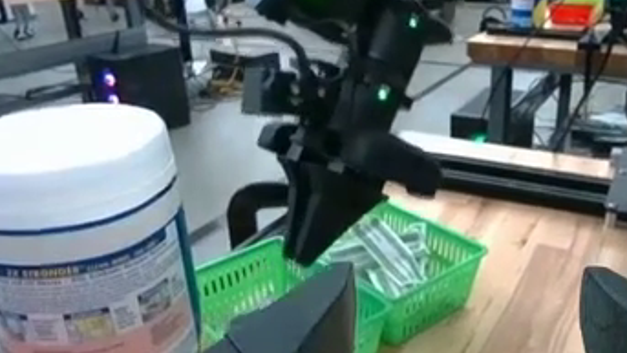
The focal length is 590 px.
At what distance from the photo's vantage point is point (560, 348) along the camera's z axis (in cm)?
44.0

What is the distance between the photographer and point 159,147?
339 millimetres

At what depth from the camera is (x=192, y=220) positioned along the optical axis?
105.80 inches

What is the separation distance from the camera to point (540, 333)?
460 mm

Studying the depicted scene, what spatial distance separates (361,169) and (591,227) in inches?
14.51

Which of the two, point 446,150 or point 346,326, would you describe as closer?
point 346,326

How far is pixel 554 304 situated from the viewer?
494 millimetres

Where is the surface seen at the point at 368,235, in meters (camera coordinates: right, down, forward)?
(0.051, 0.053, 0.533)

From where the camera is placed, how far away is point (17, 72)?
11.370ft

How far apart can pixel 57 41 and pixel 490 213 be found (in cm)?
350.0

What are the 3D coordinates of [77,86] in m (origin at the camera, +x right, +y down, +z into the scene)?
(-1.373, -0.529, 3.850)

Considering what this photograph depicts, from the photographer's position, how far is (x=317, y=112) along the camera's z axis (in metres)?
0.41

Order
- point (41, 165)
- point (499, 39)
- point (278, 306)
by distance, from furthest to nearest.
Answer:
point (499, 39) > point (41, 165) > point (278, 306)

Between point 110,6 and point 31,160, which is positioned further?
point 110,6

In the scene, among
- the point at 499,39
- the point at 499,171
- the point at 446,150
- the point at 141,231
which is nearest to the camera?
the point at 141,231

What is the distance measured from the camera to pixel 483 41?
64.26 inches

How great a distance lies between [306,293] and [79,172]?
9.29 inches

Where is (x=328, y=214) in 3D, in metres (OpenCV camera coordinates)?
(0.012, 0.027, 0.422)

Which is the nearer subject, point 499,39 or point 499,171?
point 499,171

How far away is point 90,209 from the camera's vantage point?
0.30 m

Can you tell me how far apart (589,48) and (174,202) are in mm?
1461

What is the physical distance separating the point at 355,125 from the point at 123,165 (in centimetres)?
15.8

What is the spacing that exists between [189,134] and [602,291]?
3.80 metres
